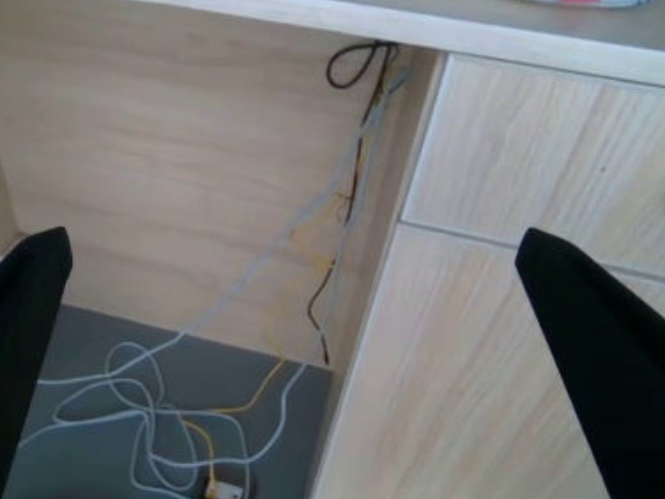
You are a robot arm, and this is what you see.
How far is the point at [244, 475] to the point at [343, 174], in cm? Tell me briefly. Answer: A string stretched from the point at [244, 475] to the point at [343, 174] would measure 59.4 cm.
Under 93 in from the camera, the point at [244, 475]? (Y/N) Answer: Y
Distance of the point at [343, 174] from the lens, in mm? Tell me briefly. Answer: The camera sees the point at [343, 174] at a depth of 983 mm.
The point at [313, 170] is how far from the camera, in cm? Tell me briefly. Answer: From where the picture was taken, the point at [313, 170] is about 99.2 cm away.
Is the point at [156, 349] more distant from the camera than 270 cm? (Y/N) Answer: N
